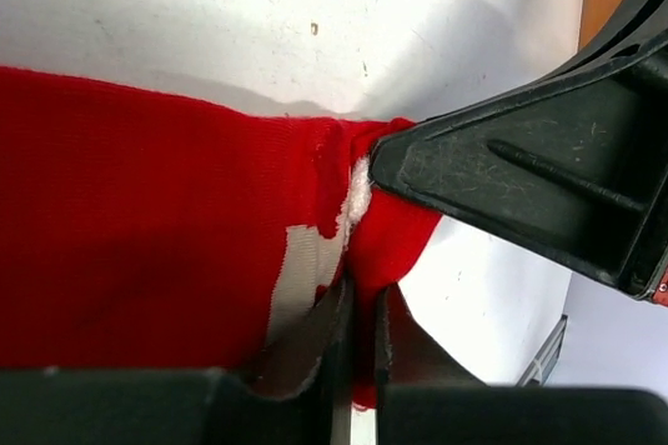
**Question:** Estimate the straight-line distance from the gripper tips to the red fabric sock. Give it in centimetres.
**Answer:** approx. 6.8 centimetres

